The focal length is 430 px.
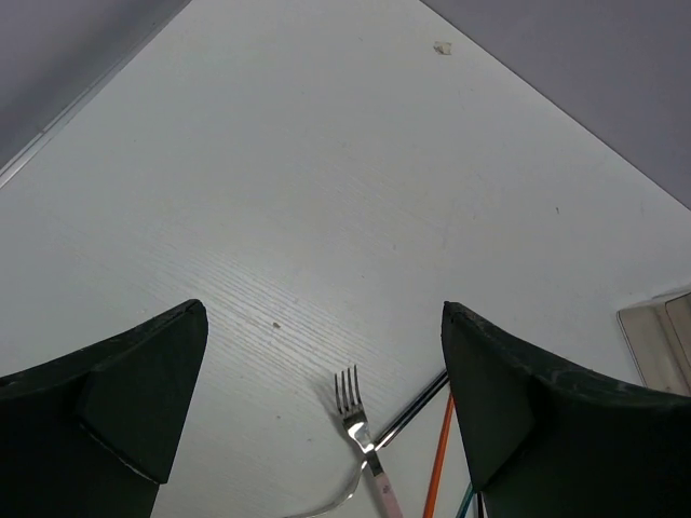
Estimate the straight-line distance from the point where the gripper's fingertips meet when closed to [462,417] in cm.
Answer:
5.7

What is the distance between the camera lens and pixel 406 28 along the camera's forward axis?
0.55 meters

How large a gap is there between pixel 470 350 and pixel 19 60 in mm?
415

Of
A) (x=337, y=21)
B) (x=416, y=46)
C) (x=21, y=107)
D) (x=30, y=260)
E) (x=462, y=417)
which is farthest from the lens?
(x=416, y=46)

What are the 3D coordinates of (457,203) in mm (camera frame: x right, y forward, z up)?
(141, 499, 70)

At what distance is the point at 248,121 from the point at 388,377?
0.957ft

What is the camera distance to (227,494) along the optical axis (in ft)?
1.09

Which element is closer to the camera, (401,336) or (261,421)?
(261,421)

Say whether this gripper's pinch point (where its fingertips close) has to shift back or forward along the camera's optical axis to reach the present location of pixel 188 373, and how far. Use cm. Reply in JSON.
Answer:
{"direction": "back", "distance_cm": 1.8}

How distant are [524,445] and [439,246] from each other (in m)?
0.40

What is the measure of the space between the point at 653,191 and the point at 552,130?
20.2cm

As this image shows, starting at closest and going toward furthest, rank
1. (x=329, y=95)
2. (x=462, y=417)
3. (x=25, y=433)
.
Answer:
(x=25, y=433)
(x=462, y=417)
(x=329, y=95)

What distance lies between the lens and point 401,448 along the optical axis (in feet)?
1.29

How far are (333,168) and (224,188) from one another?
0.12 m

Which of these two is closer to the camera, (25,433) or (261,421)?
(25,433)

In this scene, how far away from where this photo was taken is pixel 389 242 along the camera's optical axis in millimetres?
451

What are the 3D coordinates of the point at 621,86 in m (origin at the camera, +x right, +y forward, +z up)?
(0.382, 0.563, 0.237)

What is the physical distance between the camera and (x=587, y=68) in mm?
562

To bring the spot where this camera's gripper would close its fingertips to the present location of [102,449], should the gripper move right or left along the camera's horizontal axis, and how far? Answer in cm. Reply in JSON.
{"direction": "left", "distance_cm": 4.2}

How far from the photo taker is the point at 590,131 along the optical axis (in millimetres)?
632

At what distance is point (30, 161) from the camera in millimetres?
351

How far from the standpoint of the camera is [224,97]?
0.43 metres

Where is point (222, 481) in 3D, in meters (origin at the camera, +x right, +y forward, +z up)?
(-0.091, 0.334, -0.174)

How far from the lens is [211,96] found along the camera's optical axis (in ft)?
1.40

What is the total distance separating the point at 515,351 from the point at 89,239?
1.170 feet

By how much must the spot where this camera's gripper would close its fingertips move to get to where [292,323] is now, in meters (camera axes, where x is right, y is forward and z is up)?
(-0.036, 0.241, -0.038)
